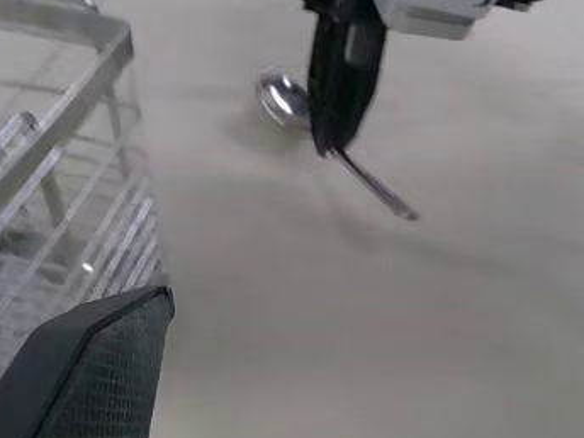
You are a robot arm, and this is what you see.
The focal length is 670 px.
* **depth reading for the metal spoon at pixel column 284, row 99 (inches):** 15.9
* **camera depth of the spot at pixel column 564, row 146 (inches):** 16.2
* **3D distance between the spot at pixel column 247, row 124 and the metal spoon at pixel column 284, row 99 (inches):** 1.1
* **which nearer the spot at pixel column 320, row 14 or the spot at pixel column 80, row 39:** spot at pixel column 80, row 39
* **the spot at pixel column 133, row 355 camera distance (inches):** 3.4
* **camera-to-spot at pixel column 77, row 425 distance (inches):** 2.7
